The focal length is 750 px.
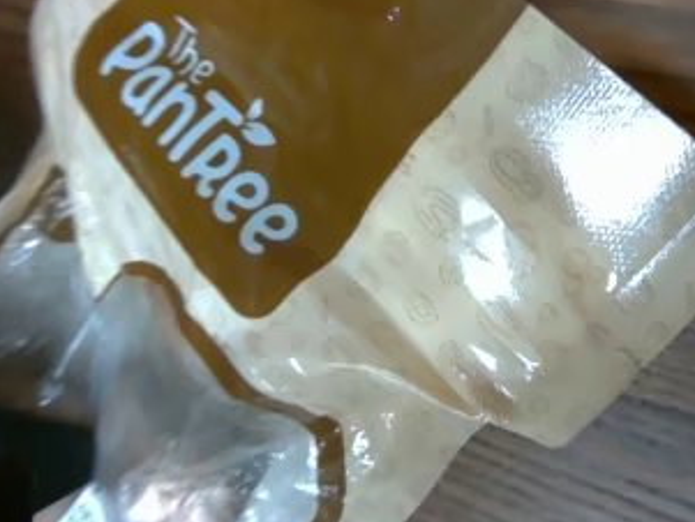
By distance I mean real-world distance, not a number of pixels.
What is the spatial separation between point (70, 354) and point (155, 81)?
0.072 meters

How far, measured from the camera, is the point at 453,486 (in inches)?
6.12

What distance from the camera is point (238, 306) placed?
0.484 feet

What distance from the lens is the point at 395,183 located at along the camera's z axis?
130 millimetres

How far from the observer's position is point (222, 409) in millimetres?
155

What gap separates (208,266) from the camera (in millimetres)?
149

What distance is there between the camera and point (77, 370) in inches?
7.10

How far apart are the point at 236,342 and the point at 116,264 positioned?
0.035 meters

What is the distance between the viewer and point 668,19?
113 mm

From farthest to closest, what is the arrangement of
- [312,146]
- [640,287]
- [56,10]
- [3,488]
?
1. [56,10]
2. [312,146]
3. [640,287]
4. [3,488]

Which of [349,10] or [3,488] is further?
[349,10]

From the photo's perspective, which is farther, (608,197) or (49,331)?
(49,331)

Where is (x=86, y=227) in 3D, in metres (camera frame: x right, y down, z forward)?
(-0.057, -0.008, 0.168)

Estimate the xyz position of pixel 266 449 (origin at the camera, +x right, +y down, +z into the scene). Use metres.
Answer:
(-0.016, 0.037, 0.153)

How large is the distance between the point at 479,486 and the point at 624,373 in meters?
0.046

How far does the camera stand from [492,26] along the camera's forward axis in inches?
4.70

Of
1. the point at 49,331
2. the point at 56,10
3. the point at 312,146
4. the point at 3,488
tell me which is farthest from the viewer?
the point at 49,331

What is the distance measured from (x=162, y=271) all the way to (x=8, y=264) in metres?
0.055

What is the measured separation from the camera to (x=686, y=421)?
0.126 metres

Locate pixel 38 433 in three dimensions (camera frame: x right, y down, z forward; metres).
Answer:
(-0.070, 0.039, 0.177)

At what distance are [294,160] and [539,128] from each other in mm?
45

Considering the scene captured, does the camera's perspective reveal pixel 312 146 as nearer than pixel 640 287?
No

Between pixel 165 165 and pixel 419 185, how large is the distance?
5.2cm
